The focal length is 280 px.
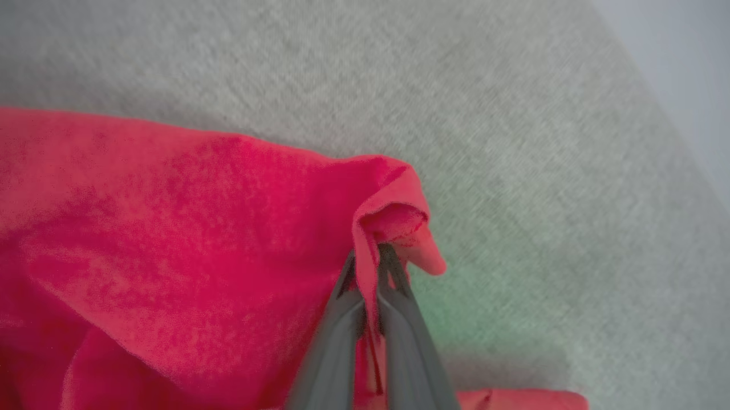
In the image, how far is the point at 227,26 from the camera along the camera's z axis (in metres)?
0.127

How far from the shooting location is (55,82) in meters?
0.114

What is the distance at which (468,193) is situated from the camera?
14.1 cm

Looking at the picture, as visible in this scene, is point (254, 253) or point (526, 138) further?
point (526, 138)

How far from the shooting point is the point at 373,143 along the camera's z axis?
0.134 metres

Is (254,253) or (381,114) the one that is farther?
(381,114)

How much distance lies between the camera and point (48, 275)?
89 mm

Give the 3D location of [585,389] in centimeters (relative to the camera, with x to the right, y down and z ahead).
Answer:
(12.1, 10.0, 14.7)

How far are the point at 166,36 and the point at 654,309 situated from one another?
0.974ft

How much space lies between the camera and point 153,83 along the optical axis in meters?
0.120

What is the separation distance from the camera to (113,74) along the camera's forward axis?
0.118 meters

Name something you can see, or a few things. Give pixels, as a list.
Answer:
- red garment [171, 228]

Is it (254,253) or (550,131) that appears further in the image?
(550,131)

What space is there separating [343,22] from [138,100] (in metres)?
0.099

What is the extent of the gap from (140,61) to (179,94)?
2.3 cm

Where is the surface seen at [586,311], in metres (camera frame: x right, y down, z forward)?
(0.121, 0.058, 0.150)

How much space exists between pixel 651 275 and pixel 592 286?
1.82 inches

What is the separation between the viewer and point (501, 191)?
0.144 meters
